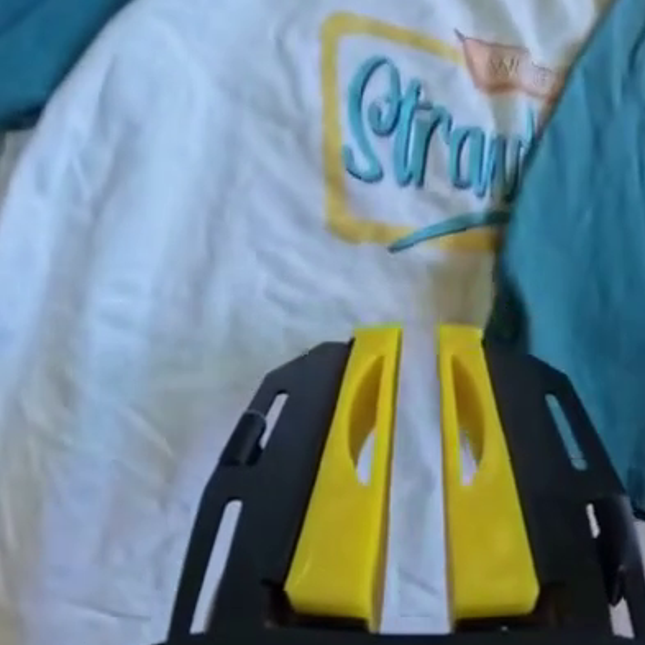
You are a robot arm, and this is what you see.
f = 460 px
Relative to the camera, point x=458, y=212 sits at a depth of 22.3 centimeters.
In this image, the depth of point x=84, y=424 is roughly 21.3 centimeters.
Point x=202, y=35 has a depth from the camera of 20.9 centimeters.
The distance between the camera and point x=68, y=89 comes out to 19.6 centimeters.
Point x=182, y=27 appears at a camera distance of 20.4 centimeters.
The camera sees point x=94, y=110 at a depth of 20.3 centimeters.
